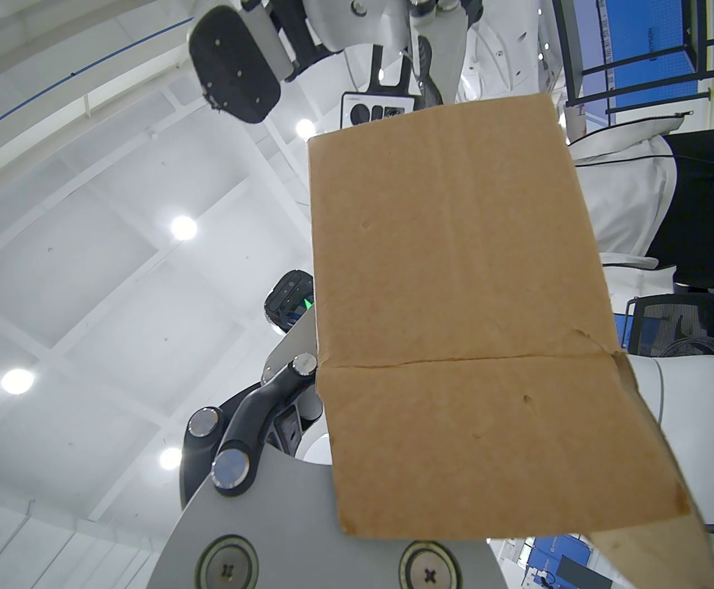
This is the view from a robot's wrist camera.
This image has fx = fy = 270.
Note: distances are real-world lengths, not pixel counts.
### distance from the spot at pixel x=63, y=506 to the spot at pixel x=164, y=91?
About 5.97 m

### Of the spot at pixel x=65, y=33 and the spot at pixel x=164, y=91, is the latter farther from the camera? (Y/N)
Y

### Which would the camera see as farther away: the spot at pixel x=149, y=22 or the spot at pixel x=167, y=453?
The spot at pixel x=167, y=453

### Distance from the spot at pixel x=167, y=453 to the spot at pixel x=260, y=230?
About 3.79 m

